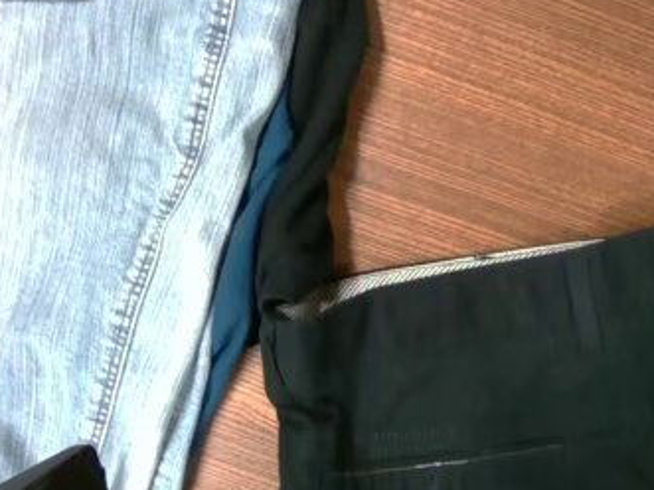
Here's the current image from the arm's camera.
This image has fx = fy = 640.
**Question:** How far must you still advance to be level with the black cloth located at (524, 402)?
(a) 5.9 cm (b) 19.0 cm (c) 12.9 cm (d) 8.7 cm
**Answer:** b

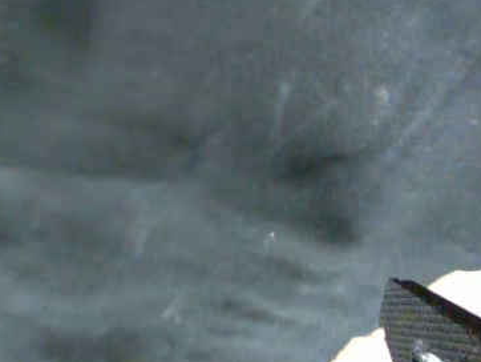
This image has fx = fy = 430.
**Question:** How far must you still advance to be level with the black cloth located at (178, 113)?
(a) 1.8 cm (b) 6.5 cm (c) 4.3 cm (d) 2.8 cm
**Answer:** d

